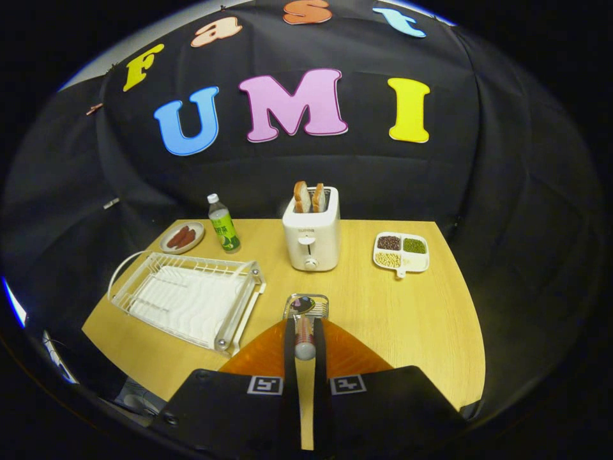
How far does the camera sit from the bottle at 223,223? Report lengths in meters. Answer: About 0.556 meters.
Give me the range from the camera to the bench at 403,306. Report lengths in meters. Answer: About 0.370 meters.
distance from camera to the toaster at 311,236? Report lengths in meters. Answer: About 0.443 meters.
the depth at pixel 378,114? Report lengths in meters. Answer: About 0.567 meters.
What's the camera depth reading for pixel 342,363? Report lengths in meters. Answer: About 0.078 meters.
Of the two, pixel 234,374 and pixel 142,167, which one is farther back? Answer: Pixel 142,167.
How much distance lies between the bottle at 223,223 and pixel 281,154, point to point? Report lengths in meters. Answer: About 0.347 meters.
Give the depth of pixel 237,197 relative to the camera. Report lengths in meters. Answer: About 0.816 meters.
